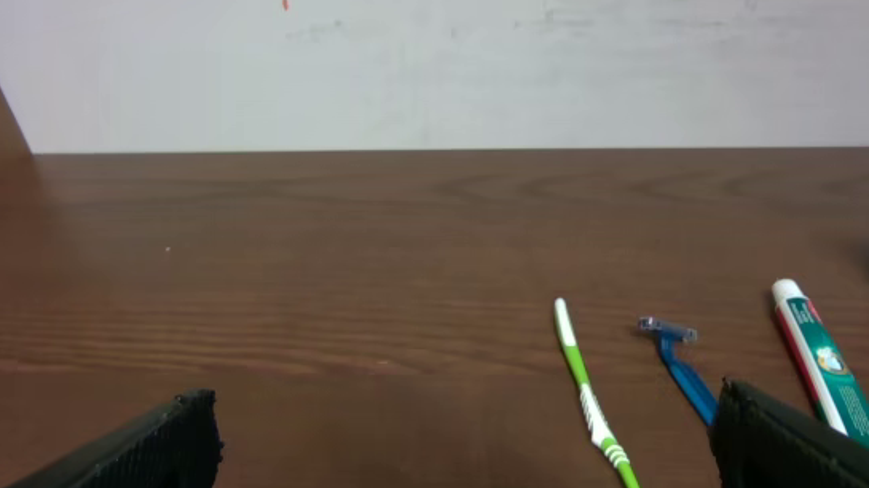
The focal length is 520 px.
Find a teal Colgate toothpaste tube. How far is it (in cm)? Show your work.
Position in the image: (836, 393)
Opposite edges: (809, 388), (847, 366)
Size in the image = sqrt((847 - 809)^2 + (388 - 366)^2) = 44 px
Real size ≈ 2.6 cm
Depth = focal length * real size / size in the image = 520 * 2.6 / 44 = 30.7 cm
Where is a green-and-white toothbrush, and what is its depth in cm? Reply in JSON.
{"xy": [598, 425], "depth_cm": 27.6}
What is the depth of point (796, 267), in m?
0.406
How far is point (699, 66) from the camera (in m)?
0.559
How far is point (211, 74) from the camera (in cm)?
57.6
